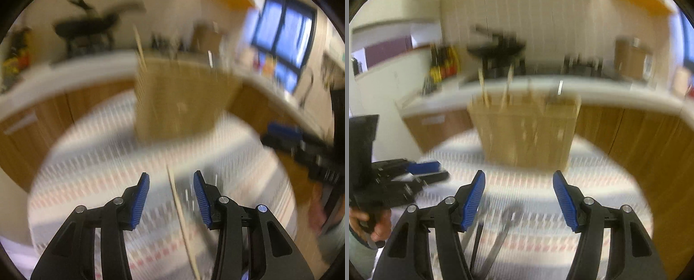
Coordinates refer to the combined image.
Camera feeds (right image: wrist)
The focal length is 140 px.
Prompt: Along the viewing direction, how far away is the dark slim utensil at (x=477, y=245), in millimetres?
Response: around 178mm

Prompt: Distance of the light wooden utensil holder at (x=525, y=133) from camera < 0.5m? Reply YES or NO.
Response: YES

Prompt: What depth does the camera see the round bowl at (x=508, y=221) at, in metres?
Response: around 0.214m

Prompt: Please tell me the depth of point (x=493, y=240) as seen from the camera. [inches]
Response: around 7.4in

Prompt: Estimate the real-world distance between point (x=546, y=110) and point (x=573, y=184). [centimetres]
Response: around 16.3cm

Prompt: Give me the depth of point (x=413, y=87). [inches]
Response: around 21.8in

